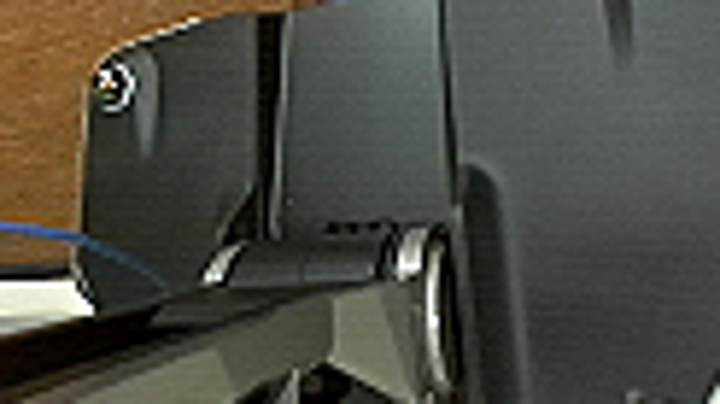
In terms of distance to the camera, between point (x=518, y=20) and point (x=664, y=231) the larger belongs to point (x=518, y=20).
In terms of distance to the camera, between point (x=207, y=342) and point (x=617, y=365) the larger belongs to point (x=617, y=365).
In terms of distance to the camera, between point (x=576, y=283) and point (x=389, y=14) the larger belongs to point (x=389, y=14).
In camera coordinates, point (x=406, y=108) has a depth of 471 millimetres.
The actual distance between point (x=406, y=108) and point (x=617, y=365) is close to 263 millimetres.
